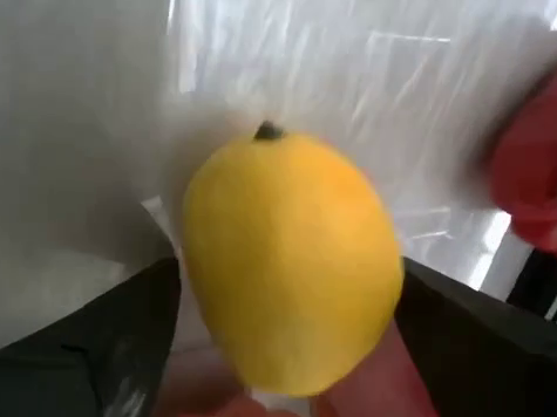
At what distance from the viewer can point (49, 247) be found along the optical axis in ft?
0.294

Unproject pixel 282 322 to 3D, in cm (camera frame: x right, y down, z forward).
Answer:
(0.1, 2.3, 7.6)

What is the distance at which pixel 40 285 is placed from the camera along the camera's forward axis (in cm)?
9.3

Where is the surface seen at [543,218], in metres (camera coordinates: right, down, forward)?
(0.087, 0.003, 0.131)

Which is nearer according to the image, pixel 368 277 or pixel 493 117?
pixel 368 277

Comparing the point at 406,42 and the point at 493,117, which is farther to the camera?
the point at 493,117

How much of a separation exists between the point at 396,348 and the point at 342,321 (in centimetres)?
6.9

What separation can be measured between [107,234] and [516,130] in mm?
134

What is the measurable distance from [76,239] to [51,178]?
0.056 ft

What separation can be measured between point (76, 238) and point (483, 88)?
13.0 cm

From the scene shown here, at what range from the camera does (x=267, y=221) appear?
0.073m

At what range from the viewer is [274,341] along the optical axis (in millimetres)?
78

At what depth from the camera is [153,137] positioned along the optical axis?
89mm

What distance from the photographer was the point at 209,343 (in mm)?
124

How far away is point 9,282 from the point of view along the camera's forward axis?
0.292ft

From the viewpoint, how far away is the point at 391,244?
8.7cm

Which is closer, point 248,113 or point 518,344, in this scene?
point 518,344
